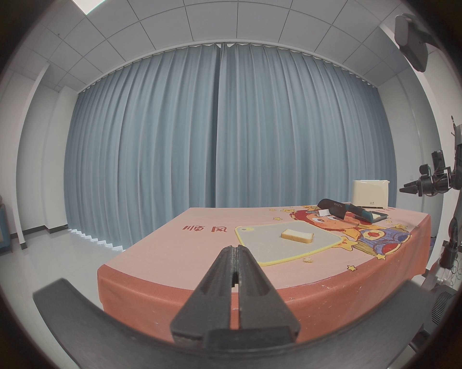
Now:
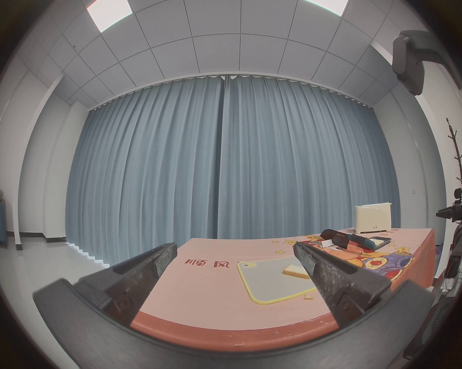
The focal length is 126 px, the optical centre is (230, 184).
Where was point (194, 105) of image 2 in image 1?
[188, 75]
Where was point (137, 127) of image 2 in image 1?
[129, 102]
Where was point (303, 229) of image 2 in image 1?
[300, 201]
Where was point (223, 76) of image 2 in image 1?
[219, 44]
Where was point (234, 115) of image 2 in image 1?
[231, 84]
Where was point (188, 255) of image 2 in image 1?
[186, 222]
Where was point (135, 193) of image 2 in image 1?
[131, 169]
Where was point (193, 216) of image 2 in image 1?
[190, 188]
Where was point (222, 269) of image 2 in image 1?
[220, 233]
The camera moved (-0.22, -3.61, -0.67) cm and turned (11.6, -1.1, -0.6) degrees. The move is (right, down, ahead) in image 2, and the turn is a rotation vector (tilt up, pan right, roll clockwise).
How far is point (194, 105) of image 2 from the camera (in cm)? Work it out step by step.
Same point in image 1: (188, 75)
Lens distortion: too large to triangulate
Depth by eye ≈ 145.2 cm
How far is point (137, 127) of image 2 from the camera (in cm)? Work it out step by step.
Same point in image 1: (129, 102)
Lens distortion: too large to triangulate
Depth by eye ≈ 139.7 cm
